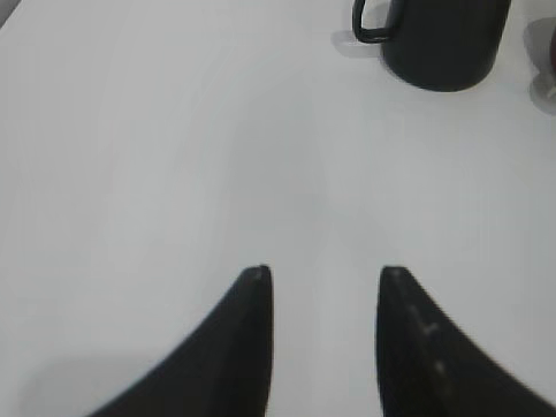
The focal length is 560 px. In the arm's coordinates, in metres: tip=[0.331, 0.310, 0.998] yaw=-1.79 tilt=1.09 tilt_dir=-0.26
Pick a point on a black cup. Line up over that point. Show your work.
Black cup: pixel (450, 8)
Going straight down, the gripper lands: below the picture
Gap right in the picture ≈ 0.094 m
Gap up in the picture ≈ 0.263 m
Picture right, in the arm's axes = (cos(yaw), sin(yaw)) = (cos(-1.79), sin(-1.79)) = (-0.217, -0.976)
Picture up, in the arm's axes = (-sin(yaw), cos(yaw)) = (0.976, -0.217)
Move = gap right × picture right + gap up × picture up = 0.094 × (-0.217, -0.976) + 0.263 × (0.976, -0.217) = (0.236, -0.149) m
Goal = tip + move = (0.331, 0.310) + (0.236, -0.149) = (0.567, 0.161) m
Length of the move = √(0.236² + (-0.149)²) = 0.279 m
Lined up to begin with (within 0.02 m)? 0.279 ≥ 0.02, so no
